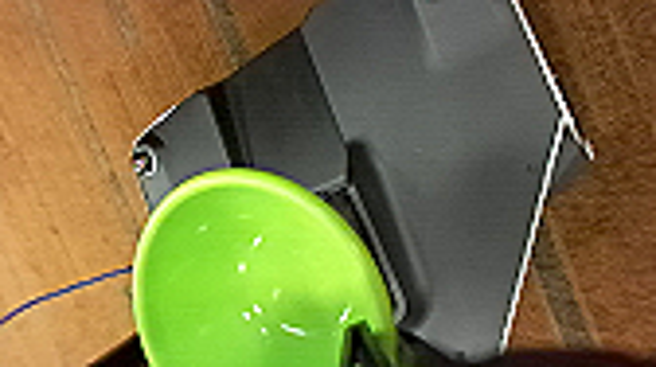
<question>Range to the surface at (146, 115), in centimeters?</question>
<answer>Roughly 100.2 centimeters.</answer>
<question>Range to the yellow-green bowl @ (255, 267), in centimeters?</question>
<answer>Roughly 16.0 centimeters.</answer>
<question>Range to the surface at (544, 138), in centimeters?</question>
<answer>Roughly 35.4 centimeters.</answer>
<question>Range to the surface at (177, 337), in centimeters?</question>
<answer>Roughly 14.6 centimeters.</answer>
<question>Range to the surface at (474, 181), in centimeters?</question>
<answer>Roughly 38.8 centimeters.</answer>
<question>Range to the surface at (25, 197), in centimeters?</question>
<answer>Roughly 140.8 centimeters.</answer>
